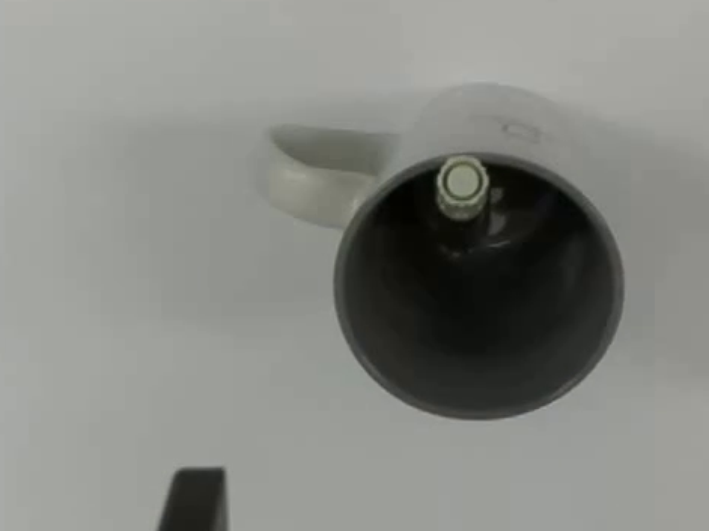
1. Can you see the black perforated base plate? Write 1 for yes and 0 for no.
0
